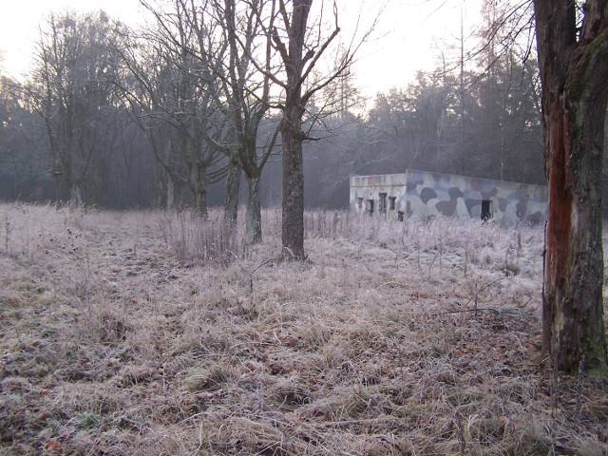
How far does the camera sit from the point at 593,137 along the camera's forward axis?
3.34m

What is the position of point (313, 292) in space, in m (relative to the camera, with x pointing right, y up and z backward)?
(0.12, -0.78, -5.50)

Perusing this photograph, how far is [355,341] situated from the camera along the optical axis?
4.11 metres

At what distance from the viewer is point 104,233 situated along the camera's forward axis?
1318 cm

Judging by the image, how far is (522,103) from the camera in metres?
24.1

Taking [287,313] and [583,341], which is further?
[287,313]

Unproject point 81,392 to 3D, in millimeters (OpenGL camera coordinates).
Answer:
(-1626, -1203, -3289)

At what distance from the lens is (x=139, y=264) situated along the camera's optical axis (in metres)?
7.69

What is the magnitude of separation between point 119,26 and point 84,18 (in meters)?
5.24

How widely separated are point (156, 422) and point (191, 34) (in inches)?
441

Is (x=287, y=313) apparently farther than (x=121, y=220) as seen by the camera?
No

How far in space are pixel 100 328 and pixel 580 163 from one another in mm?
4395

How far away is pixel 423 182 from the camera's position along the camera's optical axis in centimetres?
1994

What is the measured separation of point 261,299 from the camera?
5285mm

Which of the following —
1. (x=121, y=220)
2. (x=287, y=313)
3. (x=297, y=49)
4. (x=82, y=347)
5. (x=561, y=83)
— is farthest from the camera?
(x=121, y=220)

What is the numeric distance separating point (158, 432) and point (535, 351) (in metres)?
3.12

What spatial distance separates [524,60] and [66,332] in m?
5.31

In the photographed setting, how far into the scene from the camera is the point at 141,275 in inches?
264

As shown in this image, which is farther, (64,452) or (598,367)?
(598,367)

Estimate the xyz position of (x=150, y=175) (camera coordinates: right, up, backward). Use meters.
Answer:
(-11.08, 3.81, -32.56)

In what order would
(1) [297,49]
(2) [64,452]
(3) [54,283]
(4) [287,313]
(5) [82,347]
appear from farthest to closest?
(1) [297,49], (3) [54,283], (4) [287,313], (5) [82,347], (2) [64,452]

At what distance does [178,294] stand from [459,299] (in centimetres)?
343

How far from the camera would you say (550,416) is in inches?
116
